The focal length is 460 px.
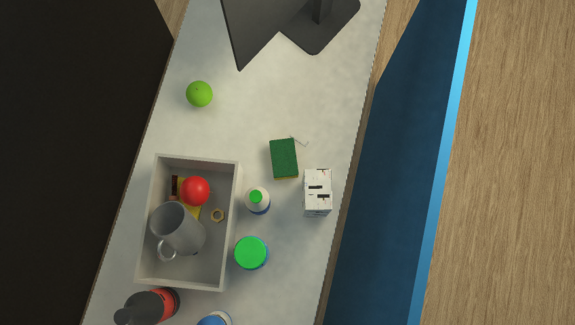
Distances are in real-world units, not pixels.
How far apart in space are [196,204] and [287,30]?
0.55m

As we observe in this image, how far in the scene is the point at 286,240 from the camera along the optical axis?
3.789 feet

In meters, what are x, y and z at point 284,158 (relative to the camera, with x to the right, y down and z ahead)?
(-0.008, -0.009, 1.159)

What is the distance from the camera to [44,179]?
4.719ft

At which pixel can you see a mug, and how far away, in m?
(182, 236), 1.017 m

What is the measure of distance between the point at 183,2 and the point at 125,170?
0.91 meters

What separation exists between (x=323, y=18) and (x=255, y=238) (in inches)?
25.44

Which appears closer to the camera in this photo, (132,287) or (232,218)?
(232,218)

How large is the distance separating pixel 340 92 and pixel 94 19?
86.8 centimetres

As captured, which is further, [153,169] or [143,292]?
[153,169]

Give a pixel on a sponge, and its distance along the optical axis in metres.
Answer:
[283,158], 1.159 metres

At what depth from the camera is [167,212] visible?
1073 millimetres

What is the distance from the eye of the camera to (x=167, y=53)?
2211mm

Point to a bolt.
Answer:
(174, 189)

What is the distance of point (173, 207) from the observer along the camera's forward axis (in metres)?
1.06

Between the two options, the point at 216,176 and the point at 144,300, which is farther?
the point at 216,176

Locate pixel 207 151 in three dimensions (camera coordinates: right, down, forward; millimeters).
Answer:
(-211, -30, 1204)

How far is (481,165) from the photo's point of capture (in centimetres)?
212.9

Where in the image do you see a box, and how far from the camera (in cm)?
(316, 193), 101.7 cm

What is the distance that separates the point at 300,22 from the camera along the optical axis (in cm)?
127.5

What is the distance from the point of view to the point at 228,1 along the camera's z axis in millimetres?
831
